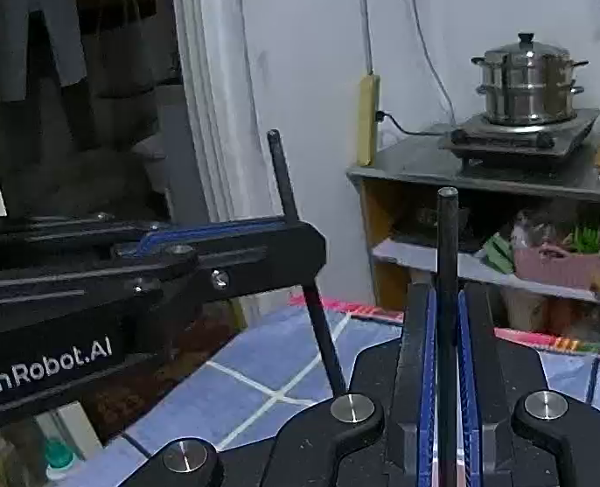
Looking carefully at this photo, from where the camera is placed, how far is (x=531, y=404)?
7.7 centimetres

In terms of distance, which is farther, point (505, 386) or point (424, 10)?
point (424, 10)

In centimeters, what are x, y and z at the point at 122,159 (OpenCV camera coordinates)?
(-124.8, -53.1, 357.3)

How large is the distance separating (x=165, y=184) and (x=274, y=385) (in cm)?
218.3

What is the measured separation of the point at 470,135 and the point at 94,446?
116.2cm

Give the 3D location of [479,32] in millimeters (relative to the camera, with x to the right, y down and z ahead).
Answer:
(546, -658, 1520)

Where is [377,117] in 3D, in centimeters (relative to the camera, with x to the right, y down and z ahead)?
(20.6, -34.0, 142.1)

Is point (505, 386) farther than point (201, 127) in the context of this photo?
No

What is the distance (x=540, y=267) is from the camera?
1185mm

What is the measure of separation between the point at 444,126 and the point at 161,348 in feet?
5.467

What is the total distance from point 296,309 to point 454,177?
662 millimetres

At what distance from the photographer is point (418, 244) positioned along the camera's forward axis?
149.6 cm

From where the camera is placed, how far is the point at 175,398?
61.9 cm

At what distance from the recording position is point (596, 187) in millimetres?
999

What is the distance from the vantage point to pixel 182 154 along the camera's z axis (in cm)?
197.3

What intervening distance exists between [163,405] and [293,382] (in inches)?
6.30

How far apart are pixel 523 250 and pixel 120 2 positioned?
2.733 meters

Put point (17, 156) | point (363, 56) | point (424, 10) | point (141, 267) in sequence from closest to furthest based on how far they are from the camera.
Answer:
point (141, 267)
point (363, 56)
point (424, 10)
point (17, 156)

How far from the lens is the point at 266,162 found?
1.269m

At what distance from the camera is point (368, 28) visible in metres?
1.383

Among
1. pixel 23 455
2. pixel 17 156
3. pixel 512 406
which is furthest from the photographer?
pixel 17 156

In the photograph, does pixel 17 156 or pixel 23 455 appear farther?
pixel 17 156

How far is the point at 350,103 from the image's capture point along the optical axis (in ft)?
4.581
